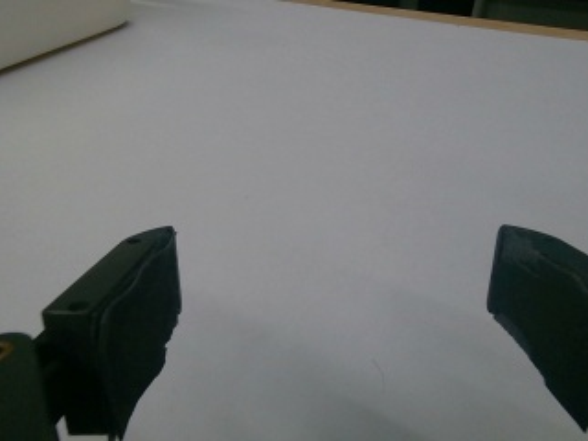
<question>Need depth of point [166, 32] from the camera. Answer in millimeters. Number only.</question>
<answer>403</answer>
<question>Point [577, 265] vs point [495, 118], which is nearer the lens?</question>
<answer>point [577, 265]</answer>
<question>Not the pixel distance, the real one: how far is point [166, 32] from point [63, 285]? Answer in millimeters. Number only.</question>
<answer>323</answer>
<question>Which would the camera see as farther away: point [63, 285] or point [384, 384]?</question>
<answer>point [63, 285]</answer>
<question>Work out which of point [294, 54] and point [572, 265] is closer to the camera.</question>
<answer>point [572, 265]</answer>
